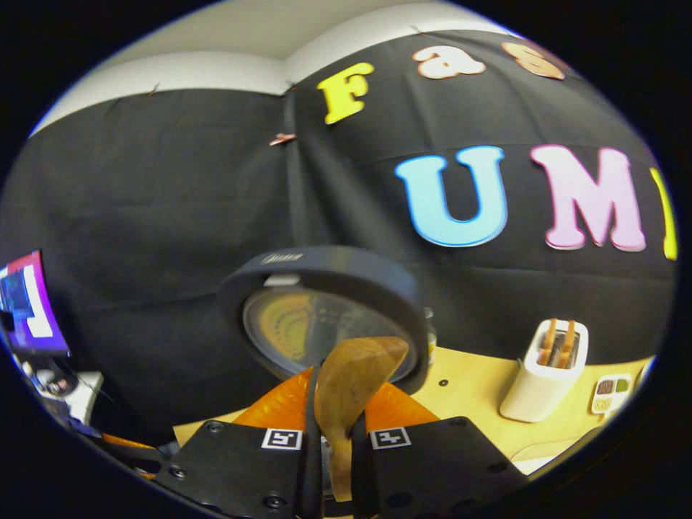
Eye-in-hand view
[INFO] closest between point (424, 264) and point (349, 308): point (349, 308)
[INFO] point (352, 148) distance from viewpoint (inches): 31.2
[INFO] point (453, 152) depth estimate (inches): 23.6
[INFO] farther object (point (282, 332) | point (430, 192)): point (430, 192)
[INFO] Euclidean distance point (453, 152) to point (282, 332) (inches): 28.5
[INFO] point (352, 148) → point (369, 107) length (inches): 8.4
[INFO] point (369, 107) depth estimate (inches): 27.6
